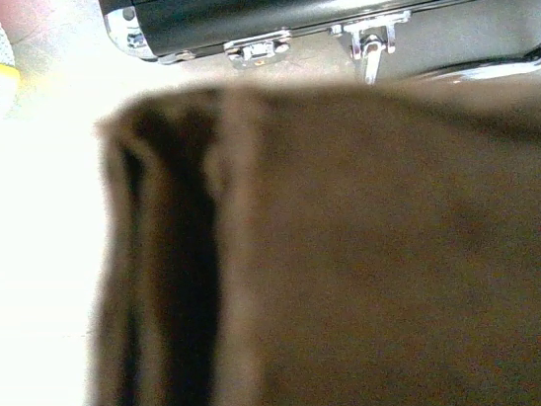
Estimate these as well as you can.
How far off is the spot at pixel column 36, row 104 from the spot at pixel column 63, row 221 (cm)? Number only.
6.4
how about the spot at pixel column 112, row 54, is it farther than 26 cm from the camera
No.
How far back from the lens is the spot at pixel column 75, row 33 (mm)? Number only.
189
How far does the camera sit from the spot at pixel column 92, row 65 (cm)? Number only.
19.4
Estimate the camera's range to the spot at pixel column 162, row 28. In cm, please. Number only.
13.2
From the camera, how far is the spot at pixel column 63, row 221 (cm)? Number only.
21.6
